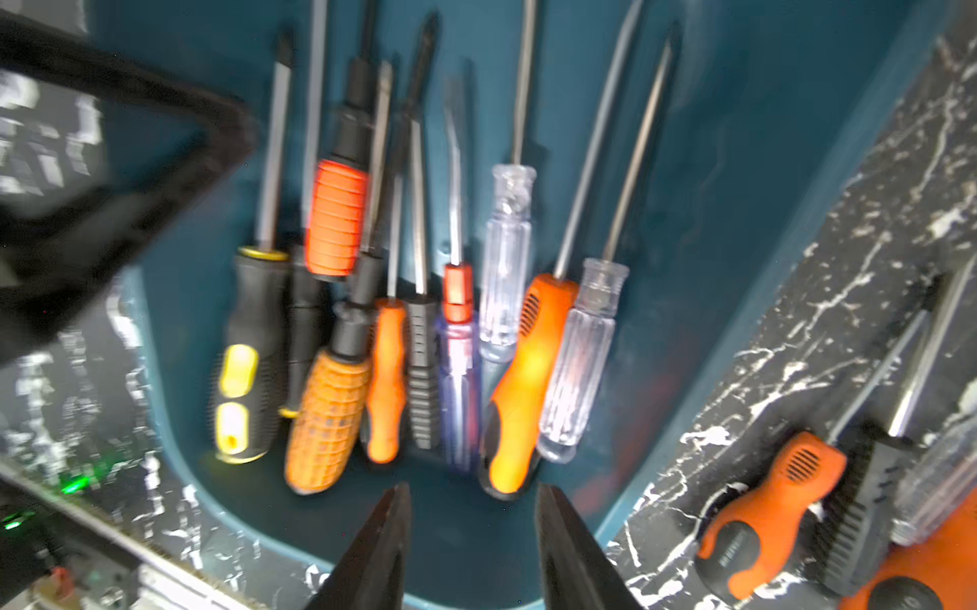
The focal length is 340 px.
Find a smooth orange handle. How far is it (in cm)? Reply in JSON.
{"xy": [547, 303], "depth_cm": 13.3}
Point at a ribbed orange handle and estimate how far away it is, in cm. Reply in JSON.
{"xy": [334, 234], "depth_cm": 13.1}
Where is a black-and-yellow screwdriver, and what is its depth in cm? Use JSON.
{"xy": [249, 379], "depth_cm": 13.9}
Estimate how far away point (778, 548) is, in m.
0.148
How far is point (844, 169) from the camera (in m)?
0.063
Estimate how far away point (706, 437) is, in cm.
16.6
